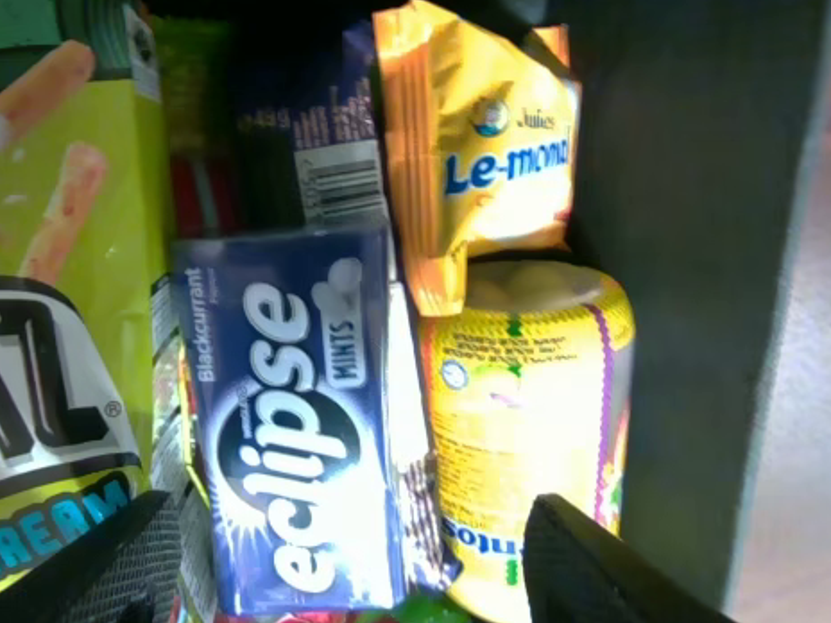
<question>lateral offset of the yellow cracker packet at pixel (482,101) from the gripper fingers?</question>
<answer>The off-center distance of the yellow cracker packet at pixel (482,101) from the gripper centerline is 1 inch right.</answer>
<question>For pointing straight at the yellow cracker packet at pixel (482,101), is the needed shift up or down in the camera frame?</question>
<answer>In the camera picture, the vertical way to aim at the yellow cracker packet at pixel (482,101) is up.</answer>
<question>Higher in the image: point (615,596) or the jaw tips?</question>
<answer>The jaw tips are higher in the image.</answer>
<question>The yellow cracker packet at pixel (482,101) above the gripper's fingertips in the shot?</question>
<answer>Yes.</answer>
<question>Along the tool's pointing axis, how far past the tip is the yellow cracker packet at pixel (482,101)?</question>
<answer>Looking down the gripper's axis, the fingertips are behind the yellow cracker packet at pixel (482,101) by 2 inches.</answer>
